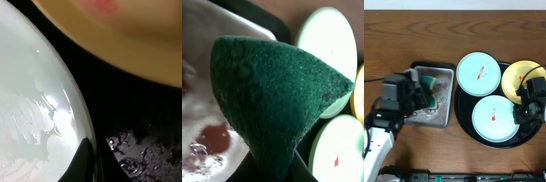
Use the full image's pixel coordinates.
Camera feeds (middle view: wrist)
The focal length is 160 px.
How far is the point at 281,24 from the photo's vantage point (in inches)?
9.60

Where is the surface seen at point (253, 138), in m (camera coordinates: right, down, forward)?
(-0.008, 0.020, 0.070)

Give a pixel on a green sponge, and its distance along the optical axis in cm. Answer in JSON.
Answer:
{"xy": [276, 91], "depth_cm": 6.8}

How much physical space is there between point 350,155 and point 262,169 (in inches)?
13.01

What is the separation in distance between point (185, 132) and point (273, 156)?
151mm

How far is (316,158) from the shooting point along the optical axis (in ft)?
0.904

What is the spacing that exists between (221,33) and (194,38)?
3.6cm

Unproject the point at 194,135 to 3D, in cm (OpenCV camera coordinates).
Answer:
(-8.9, 5.1, 18.6)

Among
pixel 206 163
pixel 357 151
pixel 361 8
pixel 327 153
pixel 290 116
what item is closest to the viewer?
pixel 290 116

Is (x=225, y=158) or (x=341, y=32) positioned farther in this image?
(x=341, y=32)

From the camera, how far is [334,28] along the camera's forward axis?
1.024ft

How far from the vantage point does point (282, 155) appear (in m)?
0.067

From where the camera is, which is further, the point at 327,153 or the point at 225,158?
the point at 327,153

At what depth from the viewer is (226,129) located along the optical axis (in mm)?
207

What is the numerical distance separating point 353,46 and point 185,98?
0.322 m

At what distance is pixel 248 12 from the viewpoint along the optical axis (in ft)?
0.762

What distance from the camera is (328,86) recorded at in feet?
0.245

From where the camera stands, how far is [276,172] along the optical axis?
6.7 cm
